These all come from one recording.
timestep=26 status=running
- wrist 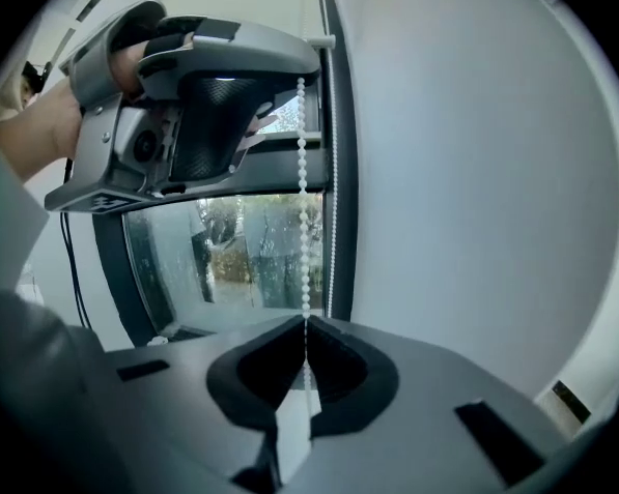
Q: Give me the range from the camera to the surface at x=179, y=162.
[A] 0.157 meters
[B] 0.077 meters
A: B
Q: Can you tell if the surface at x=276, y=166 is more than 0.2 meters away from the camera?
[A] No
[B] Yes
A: B
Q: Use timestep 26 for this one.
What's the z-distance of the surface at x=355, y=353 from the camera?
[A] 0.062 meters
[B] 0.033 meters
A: A
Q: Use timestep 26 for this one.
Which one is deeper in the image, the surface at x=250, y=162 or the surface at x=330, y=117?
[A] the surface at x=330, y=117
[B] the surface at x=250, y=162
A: B
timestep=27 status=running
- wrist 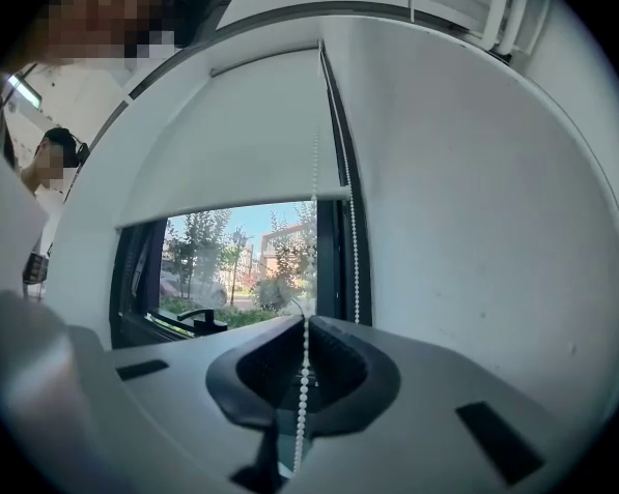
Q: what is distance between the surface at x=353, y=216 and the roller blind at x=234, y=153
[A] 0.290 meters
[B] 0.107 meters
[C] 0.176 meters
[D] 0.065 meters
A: A
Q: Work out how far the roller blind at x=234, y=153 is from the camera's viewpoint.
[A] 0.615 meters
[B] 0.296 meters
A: B
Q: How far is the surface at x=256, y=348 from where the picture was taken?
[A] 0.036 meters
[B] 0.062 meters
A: B
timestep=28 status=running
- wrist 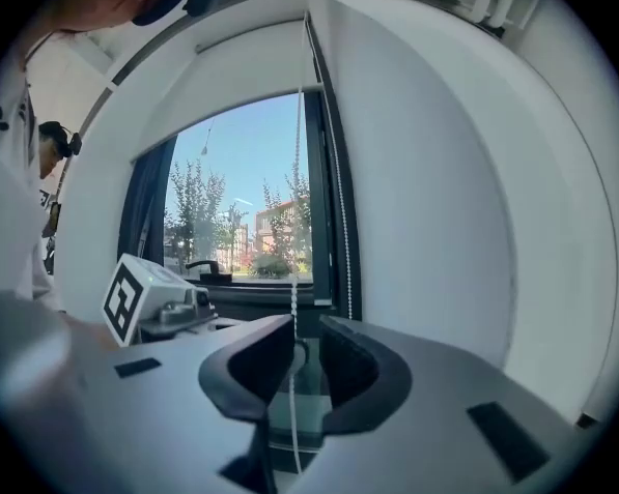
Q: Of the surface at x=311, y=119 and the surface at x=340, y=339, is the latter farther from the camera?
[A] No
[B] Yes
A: A
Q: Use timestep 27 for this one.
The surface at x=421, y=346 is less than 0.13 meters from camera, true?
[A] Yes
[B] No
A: A
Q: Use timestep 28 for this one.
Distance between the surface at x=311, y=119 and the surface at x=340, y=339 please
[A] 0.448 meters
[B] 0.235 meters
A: A
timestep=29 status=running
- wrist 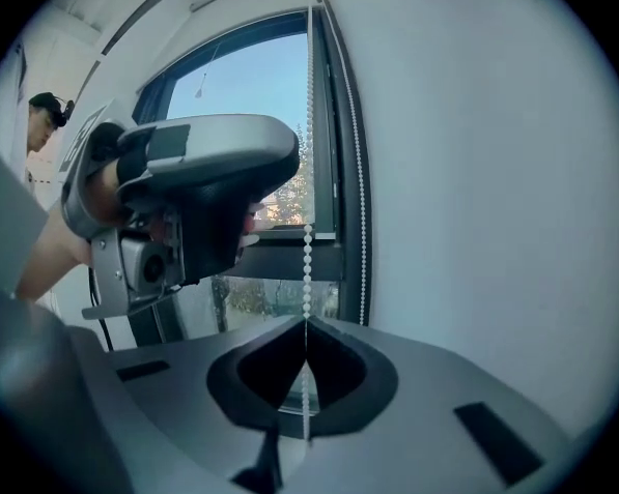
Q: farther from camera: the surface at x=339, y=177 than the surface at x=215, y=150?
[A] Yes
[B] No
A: A
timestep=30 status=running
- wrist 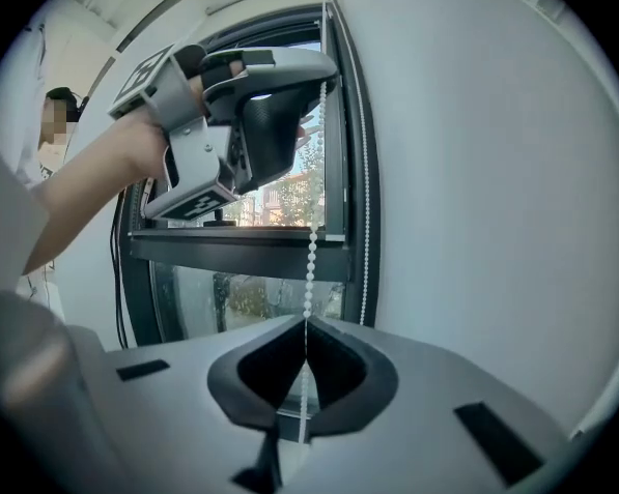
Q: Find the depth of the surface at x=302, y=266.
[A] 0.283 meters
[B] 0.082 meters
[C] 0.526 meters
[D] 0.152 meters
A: A
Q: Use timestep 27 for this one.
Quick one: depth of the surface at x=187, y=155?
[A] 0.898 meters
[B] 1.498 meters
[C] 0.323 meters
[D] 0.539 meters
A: C
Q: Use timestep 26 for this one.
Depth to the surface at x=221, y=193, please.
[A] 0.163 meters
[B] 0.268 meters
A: B
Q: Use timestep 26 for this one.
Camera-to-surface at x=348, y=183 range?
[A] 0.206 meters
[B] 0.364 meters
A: A
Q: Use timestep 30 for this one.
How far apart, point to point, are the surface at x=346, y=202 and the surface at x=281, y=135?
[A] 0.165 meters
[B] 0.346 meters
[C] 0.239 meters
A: A
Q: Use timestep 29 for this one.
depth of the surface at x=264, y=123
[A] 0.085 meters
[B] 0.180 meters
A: A
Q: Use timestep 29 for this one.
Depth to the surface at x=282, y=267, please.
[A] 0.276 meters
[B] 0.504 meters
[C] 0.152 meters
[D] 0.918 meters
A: A
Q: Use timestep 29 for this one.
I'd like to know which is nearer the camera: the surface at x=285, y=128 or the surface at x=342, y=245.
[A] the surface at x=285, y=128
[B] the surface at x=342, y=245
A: A
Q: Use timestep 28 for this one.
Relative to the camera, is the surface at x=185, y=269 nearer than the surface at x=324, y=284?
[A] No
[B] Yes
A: A
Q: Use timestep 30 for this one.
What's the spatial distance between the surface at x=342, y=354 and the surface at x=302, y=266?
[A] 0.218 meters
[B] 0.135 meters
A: A
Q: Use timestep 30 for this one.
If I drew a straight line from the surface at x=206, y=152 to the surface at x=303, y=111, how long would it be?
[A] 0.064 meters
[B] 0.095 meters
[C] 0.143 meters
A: B
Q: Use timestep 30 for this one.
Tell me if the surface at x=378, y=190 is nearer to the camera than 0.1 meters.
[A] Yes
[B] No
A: B
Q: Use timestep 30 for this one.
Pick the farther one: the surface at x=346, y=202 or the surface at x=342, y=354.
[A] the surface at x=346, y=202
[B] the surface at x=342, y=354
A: A
